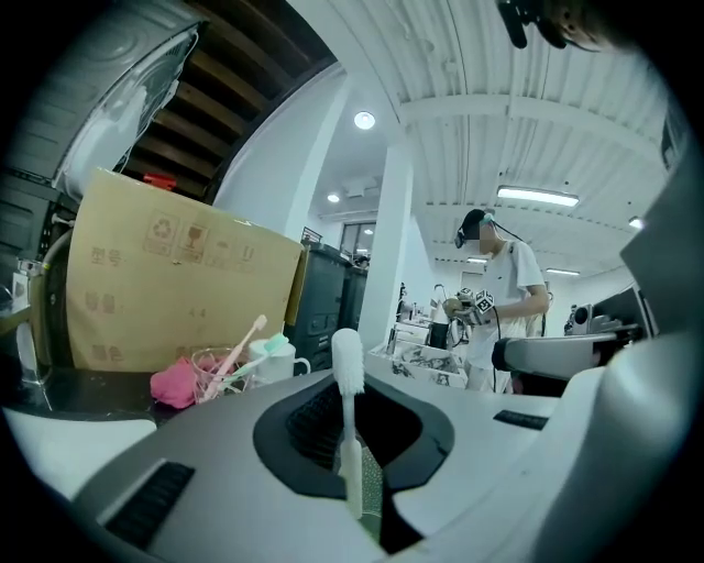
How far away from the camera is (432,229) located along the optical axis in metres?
3.47

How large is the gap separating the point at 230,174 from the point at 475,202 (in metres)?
3.45

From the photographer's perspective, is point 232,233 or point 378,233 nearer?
point 232,233

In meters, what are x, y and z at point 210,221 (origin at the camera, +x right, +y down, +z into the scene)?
(-0.265, -0.114, 0.247)

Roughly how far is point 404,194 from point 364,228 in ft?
14.88

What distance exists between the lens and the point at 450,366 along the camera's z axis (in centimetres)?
78.0

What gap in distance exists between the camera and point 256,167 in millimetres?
961

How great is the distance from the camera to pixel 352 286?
1565 millimetres

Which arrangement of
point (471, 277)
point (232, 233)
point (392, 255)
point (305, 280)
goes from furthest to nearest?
point (471, 277)
point (392, 255)
point (305, 280)
point (232, 233)

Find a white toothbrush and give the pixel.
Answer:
(349, 375)

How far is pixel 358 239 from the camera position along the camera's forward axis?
18.801 ft

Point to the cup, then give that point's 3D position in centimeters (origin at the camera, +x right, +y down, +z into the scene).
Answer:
[273, 367], at (-12.0, 13.2, 22.4)

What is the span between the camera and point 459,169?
169.3cm

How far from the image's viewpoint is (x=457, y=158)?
5.041 feet

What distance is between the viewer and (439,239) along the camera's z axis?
3859 mm

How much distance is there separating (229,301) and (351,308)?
1.29 meters

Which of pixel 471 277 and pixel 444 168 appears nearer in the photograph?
pixel 444 168

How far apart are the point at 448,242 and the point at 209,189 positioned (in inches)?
186.91

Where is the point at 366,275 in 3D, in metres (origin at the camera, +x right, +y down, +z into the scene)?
(0.153, -0.065, 1.660)
